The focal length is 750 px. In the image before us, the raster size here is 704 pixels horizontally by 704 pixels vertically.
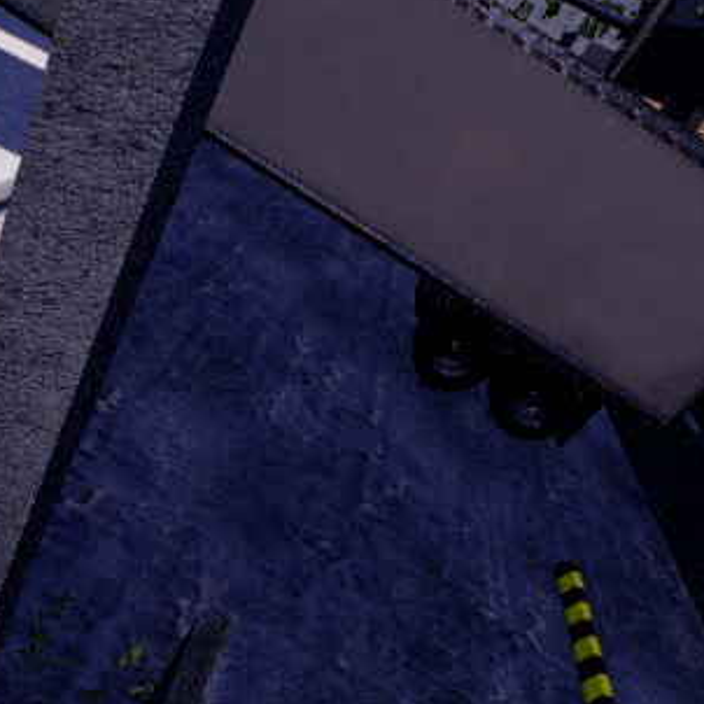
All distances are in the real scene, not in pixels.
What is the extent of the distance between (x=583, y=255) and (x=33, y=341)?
8.83 metres

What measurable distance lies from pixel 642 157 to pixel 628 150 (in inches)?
6.8

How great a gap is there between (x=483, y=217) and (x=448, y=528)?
12.8 ft

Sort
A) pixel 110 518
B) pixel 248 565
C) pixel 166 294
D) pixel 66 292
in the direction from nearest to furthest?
pixel 66 292
pixel 110 518
pixel 248 565
pixel 166 294

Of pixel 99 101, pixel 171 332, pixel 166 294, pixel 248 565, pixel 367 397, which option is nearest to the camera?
pixel 99 101

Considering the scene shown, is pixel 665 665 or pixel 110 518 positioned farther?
pixel 665 665

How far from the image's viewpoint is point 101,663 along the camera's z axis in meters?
4.07

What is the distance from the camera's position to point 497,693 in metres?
5.96

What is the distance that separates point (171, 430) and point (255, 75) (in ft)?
15.8

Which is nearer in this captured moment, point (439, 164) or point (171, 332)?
point (171, 332)

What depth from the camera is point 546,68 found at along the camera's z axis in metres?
8.88

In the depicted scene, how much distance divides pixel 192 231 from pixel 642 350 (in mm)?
6006

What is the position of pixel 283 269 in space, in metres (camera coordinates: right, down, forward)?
(-1.09, -1.18, 11.08)

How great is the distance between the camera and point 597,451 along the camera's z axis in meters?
12.1

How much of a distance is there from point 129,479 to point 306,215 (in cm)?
924

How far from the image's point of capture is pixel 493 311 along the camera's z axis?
991cm

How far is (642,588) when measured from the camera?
8997 millimetres

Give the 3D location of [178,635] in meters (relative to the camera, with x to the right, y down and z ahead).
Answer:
(-1.13, 1.83, 4.56)

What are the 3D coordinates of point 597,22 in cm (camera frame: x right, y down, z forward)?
(1875, -2596, 6615)

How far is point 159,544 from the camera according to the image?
5.12 metres

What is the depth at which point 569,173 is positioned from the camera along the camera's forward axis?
30.4 ft

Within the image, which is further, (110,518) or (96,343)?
(110,518)

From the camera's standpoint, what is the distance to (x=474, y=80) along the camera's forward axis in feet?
29.4
